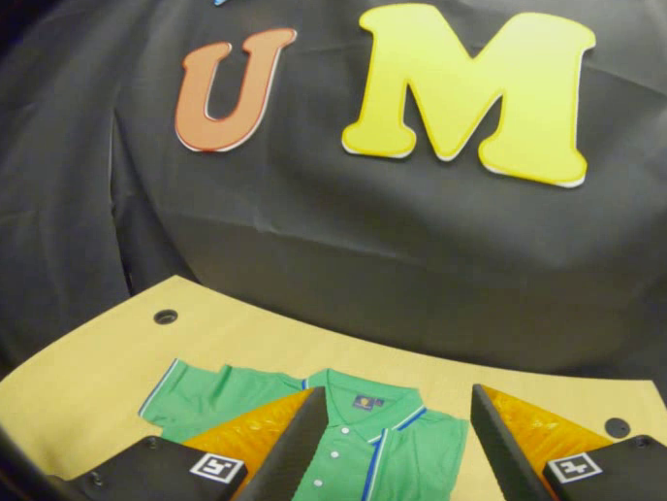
Find the depth of pixel [340, 466]. I need it in cm. Round it.
29 cm.
What's the z-distance of pixel [525, 110] from the camera, in cm? Round it.
32 cm.
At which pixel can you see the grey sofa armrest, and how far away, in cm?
I can't find the grey sofa armrest in this picture.
Of the green shirt at [348, 491] and pixel [544, 366], which one is farther from the camera?
Pixel [544, 366].
